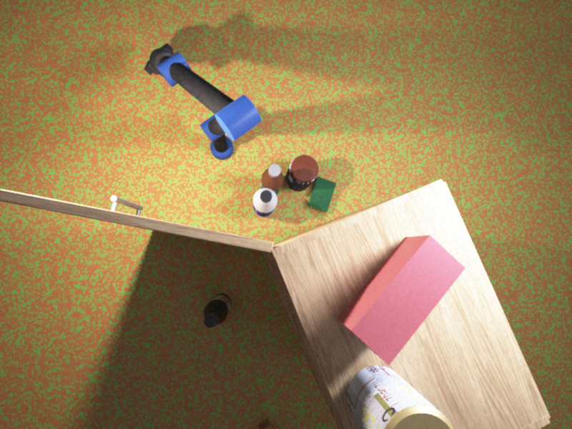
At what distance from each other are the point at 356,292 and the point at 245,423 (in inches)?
29.60

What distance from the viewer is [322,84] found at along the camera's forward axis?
105.4 centimetres

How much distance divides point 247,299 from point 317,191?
1.282 feet

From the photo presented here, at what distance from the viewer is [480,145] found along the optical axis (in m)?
1.086

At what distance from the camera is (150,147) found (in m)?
0.976

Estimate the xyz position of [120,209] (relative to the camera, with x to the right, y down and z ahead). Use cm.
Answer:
(-49.3, -1.4, 94.8)

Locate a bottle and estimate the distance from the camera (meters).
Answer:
(217, 309), 0.774 meters

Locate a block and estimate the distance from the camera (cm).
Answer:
(401, 295), 34.5 cm

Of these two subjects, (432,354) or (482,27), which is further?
(482,27)

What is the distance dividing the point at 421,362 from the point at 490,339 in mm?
98

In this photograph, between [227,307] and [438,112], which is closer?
[227,307]

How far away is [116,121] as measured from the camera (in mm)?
974

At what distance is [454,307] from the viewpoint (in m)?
0.411

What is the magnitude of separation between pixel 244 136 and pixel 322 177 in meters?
0.278

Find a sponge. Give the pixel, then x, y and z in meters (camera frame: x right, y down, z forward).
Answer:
[321,194], at (0.109, -0.061, 0.981)

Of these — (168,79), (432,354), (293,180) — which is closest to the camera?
(432,354)

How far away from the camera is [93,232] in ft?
3.062

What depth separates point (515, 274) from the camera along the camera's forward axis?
104.8 cm

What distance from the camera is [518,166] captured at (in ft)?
3.580

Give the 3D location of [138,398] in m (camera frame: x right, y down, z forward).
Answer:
(-0.417, 0.519, 0.897)
